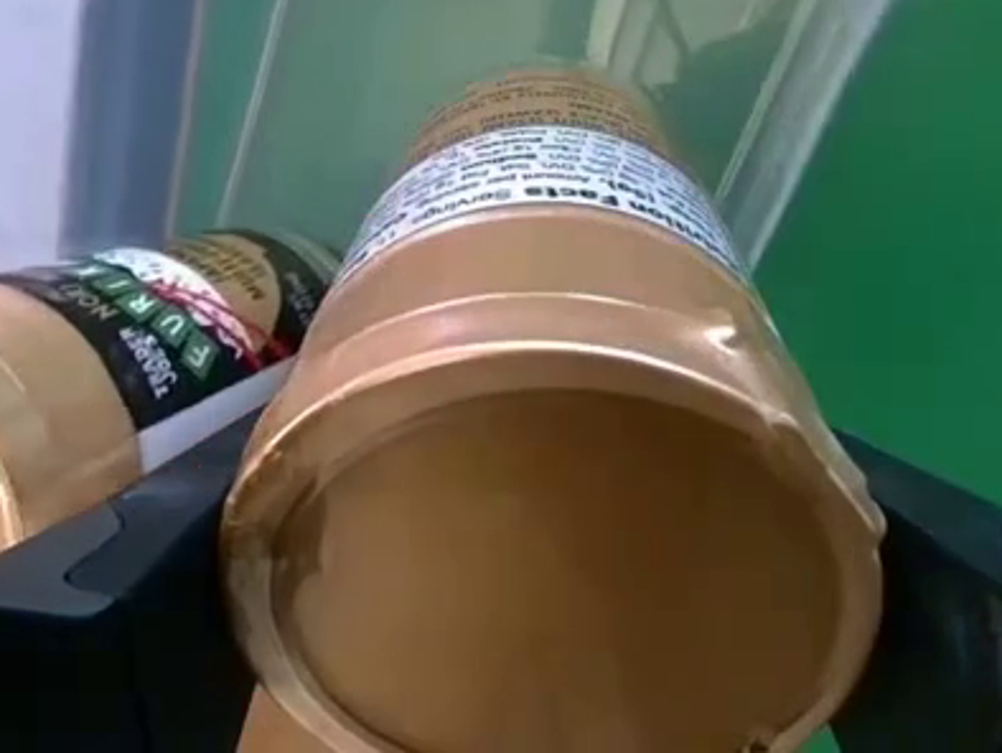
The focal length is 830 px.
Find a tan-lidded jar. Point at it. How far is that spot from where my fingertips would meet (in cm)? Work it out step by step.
Where the fingertips would meet: at (528, 447), depth ≈ 11.0 cm
Tan-lidded jar: at (555, 522), depth ≈ 7.0 cm
Ahead = object depth - fingertip depth = 7.0 - 11.0 = -4.0 cm
Right of the fingertips ≈ -0.1 cm
Down from the fingertips ≈ 0.0 cm
Straight-line distance = sqrt(ahead^2 + right^2 + down^2) = sqrt((-4.0)^2 + (-0.1)^2 + 0.0^2) = 4.0 cm
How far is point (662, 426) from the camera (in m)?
0.066
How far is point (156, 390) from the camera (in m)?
0.133
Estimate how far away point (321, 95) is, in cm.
20.7
